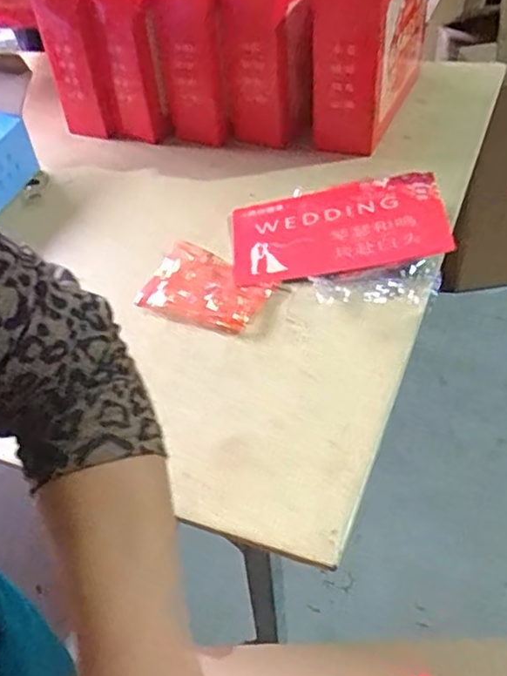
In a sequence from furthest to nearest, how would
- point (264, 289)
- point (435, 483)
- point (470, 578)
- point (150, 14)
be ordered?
point (435, 483), point (470, 578), point (150, 14), point (264, 289)

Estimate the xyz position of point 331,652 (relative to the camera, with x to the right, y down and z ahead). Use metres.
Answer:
(0.091, 0.367, 0.719)

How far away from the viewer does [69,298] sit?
1.135ft

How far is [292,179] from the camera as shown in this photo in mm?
1207

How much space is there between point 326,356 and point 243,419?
15.3 centimetres

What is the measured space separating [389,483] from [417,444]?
5.41 inches

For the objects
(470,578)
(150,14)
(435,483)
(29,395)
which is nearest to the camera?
(29,395)

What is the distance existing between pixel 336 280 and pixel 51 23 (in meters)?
0.79

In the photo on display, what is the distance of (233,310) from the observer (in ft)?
3.12

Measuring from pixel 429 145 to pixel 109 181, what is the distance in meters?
0.63

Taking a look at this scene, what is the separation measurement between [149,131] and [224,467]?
2.601 ft

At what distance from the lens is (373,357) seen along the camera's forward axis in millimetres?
880

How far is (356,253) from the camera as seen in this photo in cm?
102.3

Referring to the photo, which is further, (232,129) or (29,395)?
(232,129)

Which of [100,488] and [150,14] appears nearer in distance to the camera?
[100,488]

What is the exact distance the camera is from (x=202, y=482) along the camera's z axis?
753 millimetres

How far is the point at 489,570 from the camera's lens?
137.3 cm

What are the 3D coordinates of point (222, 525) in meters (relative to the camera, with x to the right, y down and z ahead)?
(-0.035, 0.212, 0.700)

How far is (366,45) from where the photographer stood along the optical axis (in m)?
1.15

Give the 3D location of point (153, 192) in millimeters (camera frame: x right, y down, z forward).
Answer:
(-192, -268, 1244)

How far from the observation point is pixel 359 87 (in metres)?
1.19

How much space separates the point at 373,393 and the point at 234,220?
0.45 m

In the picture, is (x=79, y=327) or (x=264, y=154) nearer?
(x=79, y=327)
